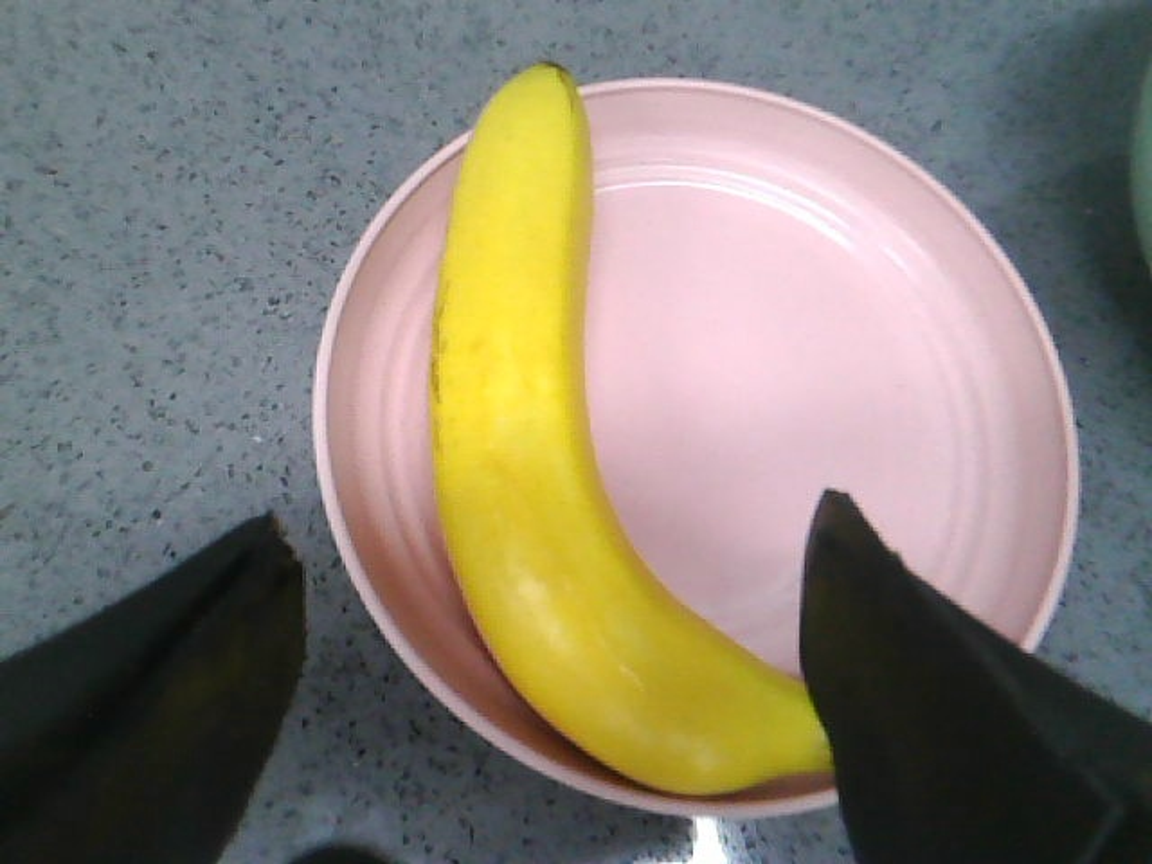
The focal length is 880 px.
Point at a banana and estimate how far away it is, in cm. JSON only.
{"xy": [618, 665], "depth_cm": 18.8}
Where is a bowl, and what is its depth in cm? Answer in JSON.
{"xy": [810, 324], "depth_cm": 26.2}
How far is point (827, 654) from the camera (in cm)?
10.6
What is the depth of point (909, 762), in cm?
8.6
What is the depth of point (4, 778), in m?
0.061
